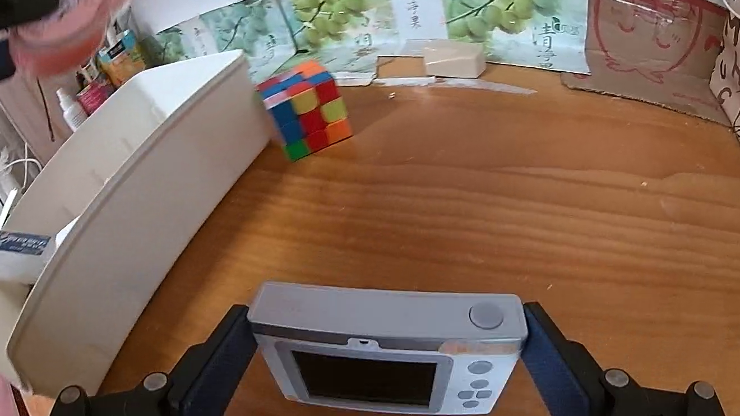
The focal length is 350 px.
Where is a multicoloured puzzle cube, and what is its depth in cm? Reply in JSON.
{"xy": [302, 99], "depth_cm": 23.2}
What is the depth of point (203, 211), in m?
0.240
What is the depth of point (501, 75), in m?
0.297
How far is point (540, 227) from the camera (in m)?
0.185
